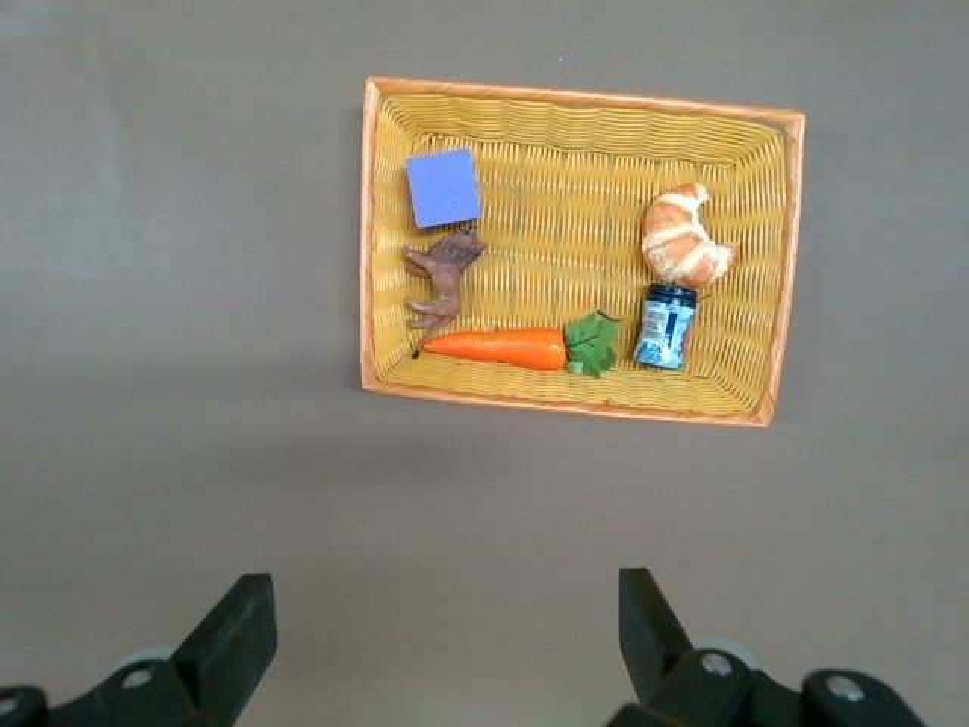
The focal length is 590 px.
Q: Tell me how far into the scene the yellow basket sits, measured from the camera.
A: Maybe 22.8 in.
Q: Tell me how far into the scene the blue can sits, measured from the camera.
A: Maybe 21.8 in.
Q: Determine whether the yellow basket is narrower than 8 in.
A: No
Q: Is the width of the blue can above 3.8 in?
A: No
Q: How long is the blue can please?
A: Somewhere around 3.0 in.
